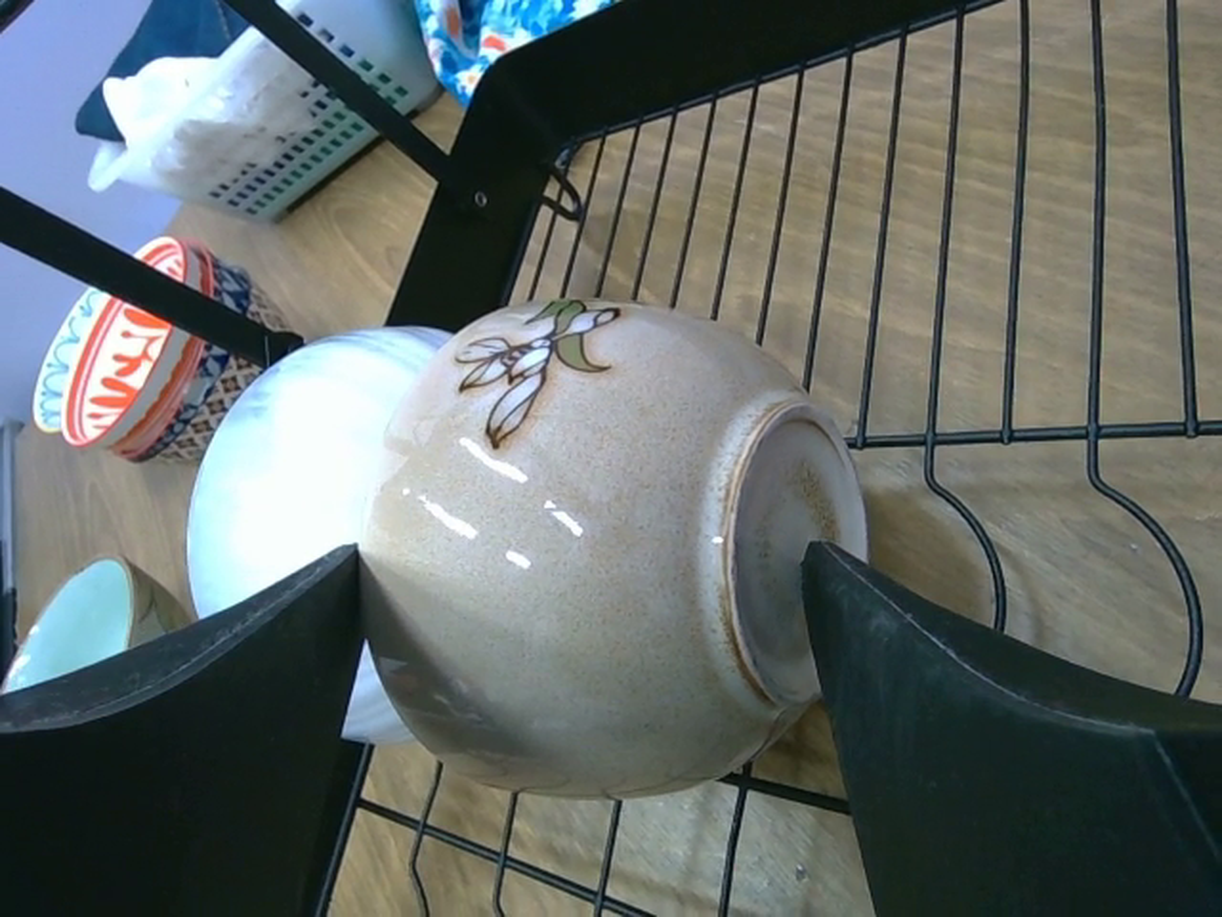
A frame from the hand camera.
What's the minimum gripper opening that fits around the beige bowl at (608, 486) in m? 0.081 meters
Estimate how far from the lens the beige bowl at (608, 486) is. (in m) 0.123 meters
